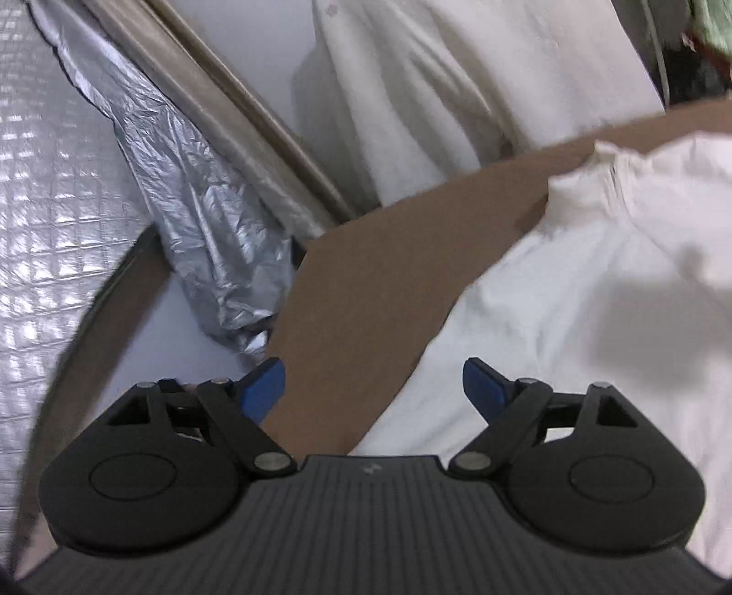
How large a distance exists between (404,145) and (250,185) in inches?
19.70

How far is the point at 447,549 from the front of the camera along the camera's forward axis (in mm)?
43

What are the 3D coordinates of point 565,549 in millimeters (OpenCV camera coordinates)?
(32, 41, 38)

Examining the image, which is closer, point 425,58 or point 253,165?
point 425,58

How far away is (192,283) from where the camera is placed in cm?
83.8

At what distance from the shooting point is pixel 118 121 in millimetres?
664

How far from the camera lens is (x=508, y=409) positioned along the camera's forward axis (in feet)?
0.27

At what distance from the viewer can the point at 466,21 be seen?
47.9cm

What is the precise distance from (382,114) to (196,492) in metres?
0.82

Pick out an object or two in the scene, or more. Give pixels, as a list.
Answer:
- white cloth (595,284)
- collar (590,183)
- tabletop (366,293)

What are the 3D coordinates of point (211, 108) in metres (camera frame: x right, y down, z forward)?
(-0.480, -0.572, 0.816)

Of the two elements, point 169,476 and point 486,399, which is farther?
point 486,399

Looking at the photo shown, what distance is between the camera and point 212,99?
0.82 meters

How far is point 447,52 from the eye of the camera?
551mm

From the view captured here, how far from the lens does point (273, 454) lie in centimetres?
6.7

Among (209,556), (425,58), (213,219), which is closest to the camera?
(209,556)

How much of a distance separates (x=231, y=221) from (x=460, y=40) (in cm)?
74.9

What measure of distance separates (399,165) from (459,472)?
81.9cm
